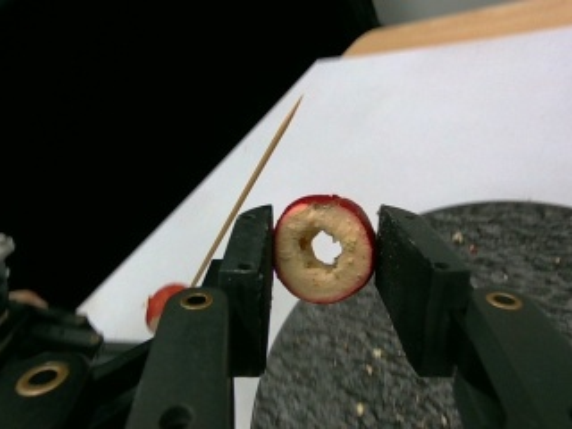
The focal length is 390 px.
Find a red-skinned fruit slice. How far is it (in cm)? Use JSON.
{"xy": [320, 281], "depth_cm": 8.6}
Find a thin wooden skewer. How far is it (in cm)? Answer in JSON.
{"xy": [288, 118], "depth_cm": 49.3}
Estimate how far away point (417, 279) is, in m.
0.078
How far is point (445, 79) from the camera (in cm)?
35.5
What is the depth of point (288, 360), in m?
0.222
